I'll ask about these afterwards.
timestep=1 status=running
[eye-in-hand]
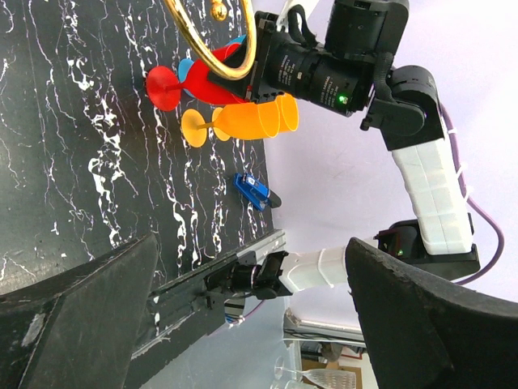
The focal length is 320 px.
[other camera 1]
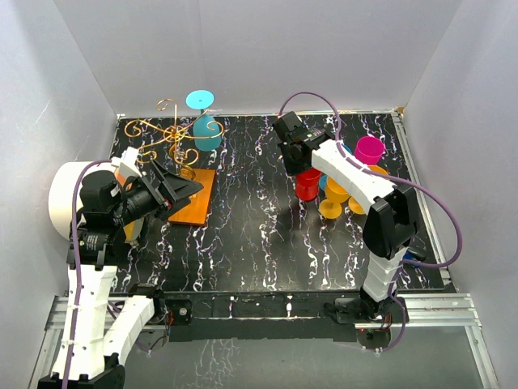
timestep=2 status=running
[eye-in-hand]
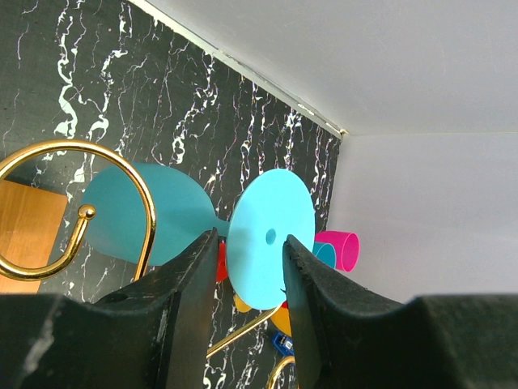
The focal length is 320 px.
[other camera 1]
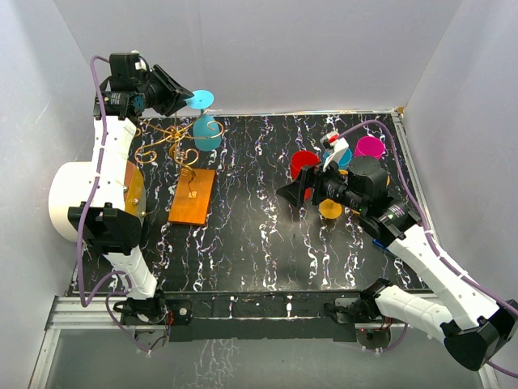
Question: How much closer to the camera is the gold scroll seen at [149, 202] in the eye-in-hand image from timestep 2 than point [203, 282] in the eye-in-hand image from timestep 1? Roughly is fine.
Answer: 49 centimeters

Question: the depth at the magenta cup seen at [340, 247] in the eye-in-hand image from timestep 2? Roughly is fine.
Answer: Around 63 centimeters

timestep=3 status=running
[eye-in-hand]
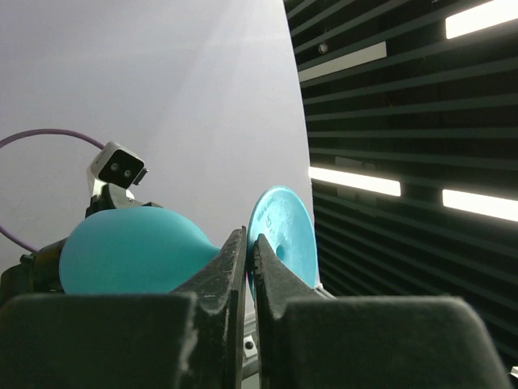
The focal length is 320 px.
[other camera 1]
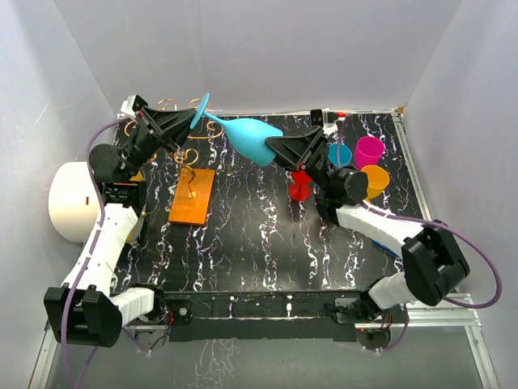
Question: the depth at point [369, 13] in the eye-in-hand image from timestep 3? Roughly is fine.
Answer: Around 190 centimeters

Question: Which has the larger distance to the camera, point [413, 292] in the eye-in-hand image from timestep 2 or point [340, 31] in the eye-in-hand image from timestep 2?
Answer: Point [413, 292] in the eye-in-hand image from timestep 2

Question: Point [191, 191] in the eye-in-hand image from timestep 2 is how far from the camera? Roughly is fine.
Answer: Around 23 centimeters

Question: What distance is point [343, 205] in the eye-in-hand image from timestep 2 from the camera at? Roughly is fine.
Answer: Around 94 centimeters

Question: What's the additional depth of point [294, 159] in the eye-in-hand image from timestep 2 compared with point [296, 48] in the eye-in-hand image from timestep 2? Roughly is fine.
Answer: Around 20 centimeters

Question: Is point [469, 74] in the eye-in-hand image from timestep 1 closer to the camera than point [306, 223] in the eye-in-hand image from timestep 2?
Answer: No

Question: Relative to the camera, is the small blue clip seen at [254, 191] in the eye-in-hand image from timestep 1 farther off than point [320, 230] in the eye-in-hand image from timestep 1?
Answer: No

